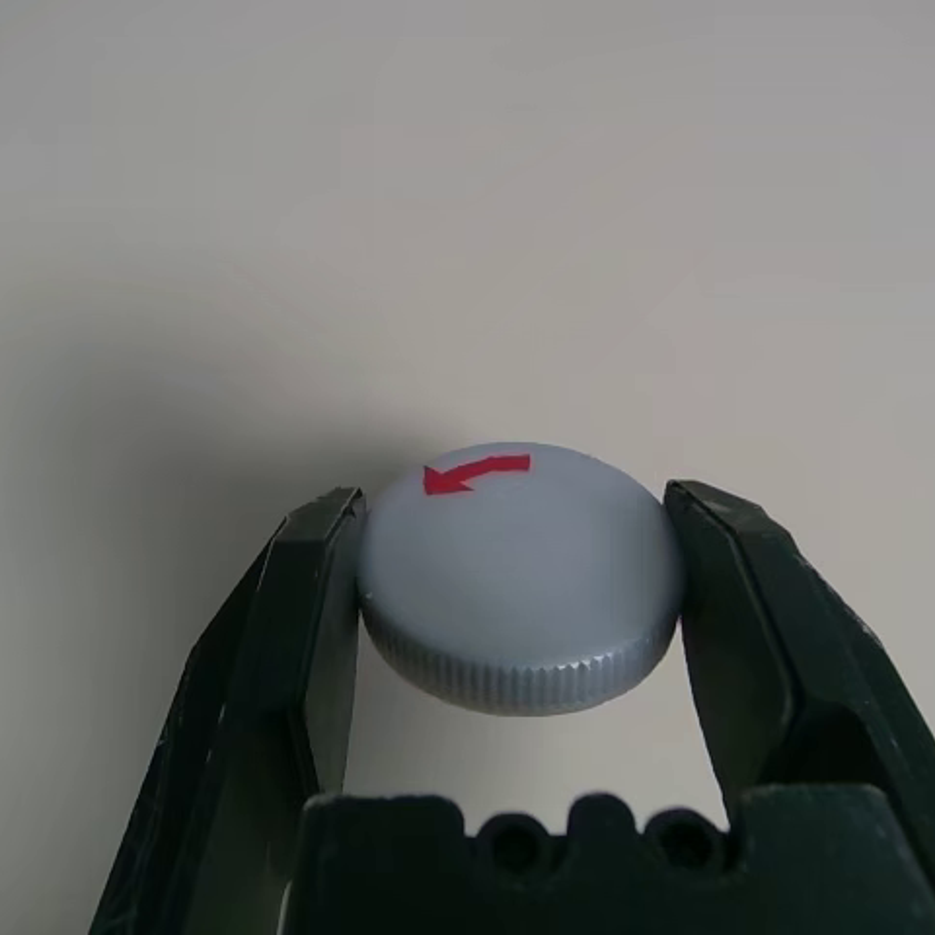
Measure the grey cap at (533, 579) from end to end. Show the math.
Actual size ≈ 4.6 cm
Edges: (359, 579), (680, 579)
Size in the image = 680 − 359 = 321 px
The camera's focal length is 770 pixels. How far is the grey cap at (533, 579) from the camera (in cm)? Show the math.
Depth = focal length × actual size ÷ size in the image = 770 × 4.6 ÷ 321 = 11.0 cm
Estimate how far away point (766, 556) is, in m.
0.10
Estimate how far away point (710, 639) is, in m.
0.10
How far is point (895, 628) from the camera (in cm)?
19.4
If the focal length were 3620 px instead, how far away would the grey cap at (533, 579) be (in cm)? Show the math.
Depth = focal length × actual size ÷ size in the image = 3620 × 4.6 ÷ 321 = 51.9 cm
